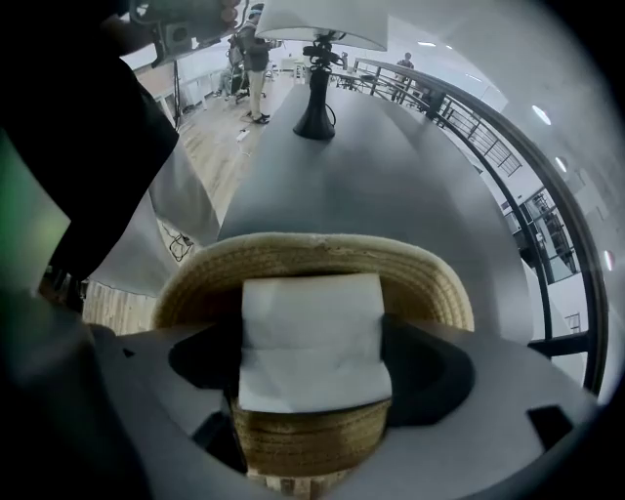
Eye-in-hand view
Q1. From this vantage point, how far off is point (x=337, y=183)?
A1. Its depth is about 235 mm.

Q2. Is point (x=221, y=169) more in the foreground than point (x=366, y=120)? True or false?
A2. False.

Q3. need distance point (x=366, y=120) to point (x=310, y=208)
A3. Around 441 mm, point to point.

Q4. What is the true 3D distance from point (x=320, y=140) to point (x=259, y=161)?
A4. approx 152 mm

